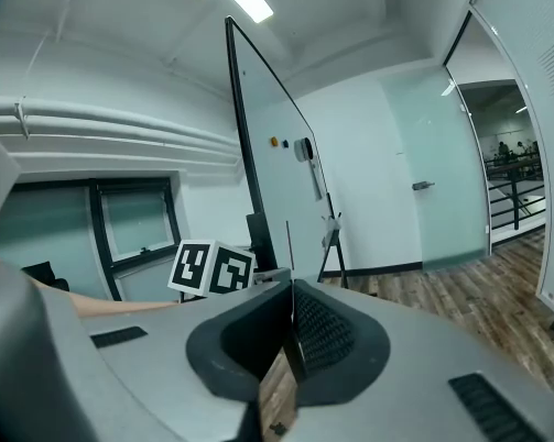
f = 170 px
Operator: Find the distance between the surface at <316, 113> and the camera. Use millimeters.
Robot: ~1841 mm
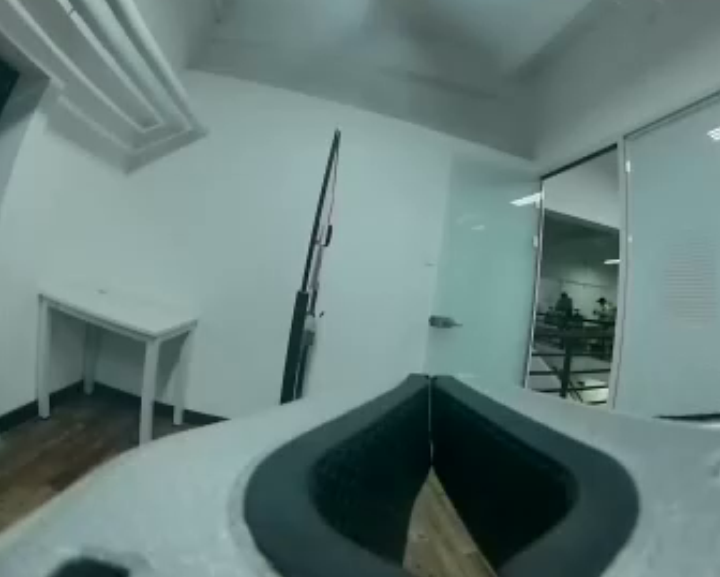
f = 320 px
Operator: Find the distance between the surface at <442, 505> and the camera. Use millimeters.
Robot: ~1764 mm
